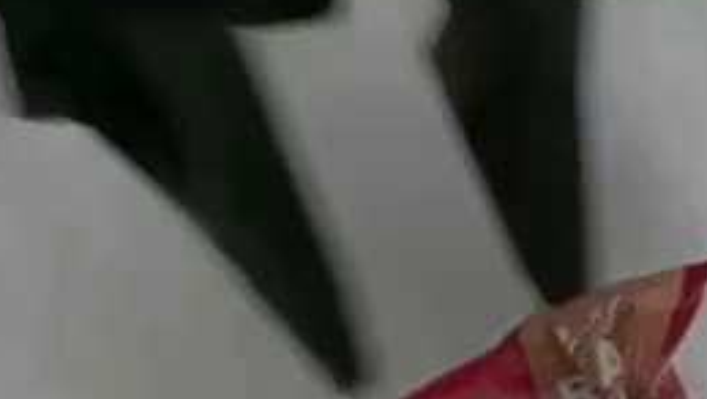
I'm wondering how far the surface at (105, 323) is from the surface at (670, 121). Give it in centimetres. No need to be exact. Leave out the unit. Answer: 14
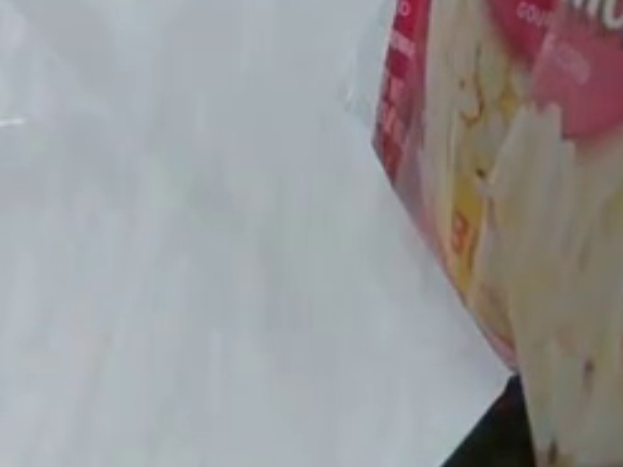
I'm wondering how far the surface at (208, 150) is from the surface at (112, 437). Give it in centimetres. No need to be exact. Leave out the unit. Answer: 6
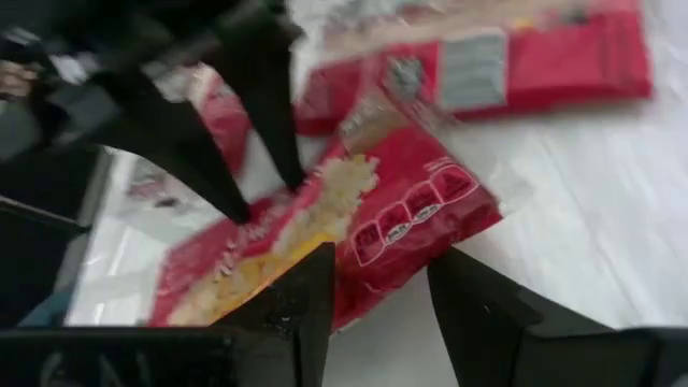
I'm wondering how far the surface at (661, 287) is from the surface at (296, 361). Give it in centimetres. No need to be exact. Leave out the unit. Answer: 10
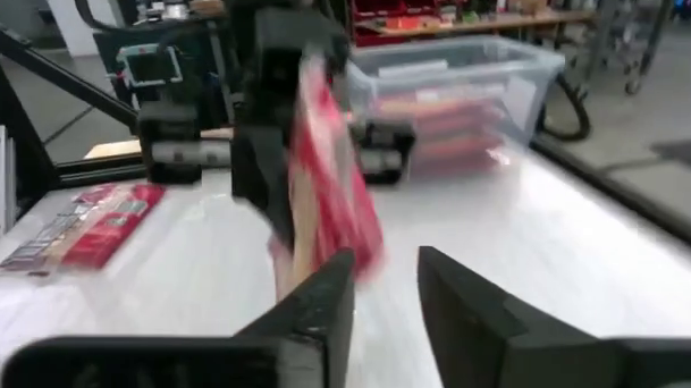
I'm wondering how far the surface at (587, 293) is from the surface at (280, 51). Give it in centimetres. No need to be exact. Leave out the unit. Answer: 31
